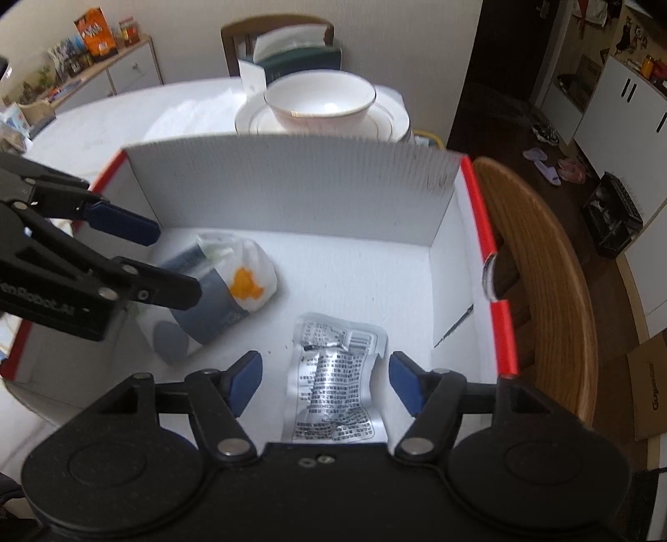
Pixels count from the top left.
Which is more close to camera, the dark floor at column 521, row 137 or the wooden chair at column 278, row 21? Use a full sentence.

The nearer to the camera, of the dark floor at column 521, row 137 and the wooden chair at column 278, row 21, is the wooden chair.

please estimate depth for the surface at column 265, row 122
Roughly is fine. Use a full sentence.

From where the picture was taken, the surface at column 265, row 122 is about 13 inches away.

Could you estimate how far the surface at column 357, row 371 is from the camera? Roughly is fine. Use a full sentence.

As far as I can tell, the surface at column 357, row 371 is 8 inches from the camera.

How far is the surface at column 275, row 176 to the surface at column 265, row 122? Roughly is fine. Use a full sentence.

The distance of the surface at column 275, row 176 from the surface at column 265, row 122 is about 6 inches.

